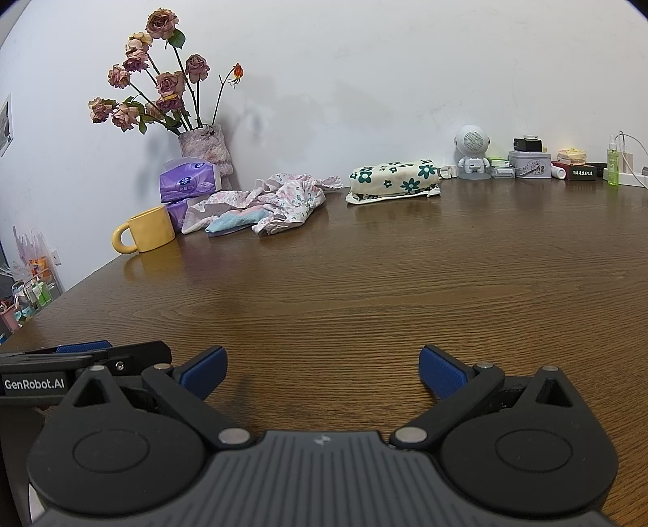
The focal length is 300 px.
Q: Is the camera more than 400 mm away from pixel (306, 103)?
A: Yes
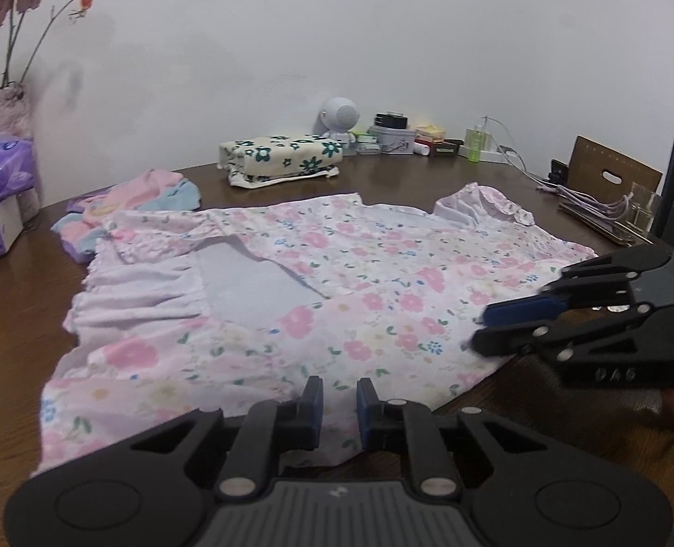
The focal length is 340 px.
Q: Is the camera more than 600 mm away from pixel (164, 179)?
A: No
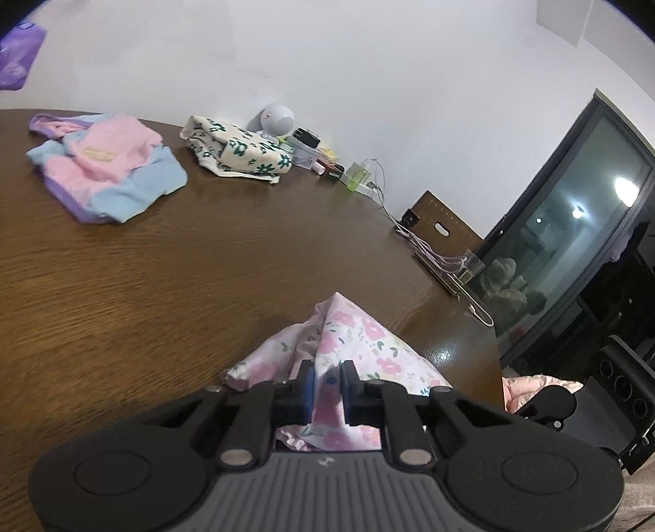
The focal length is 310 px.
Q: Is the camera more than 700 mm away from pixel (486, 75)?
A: Yes
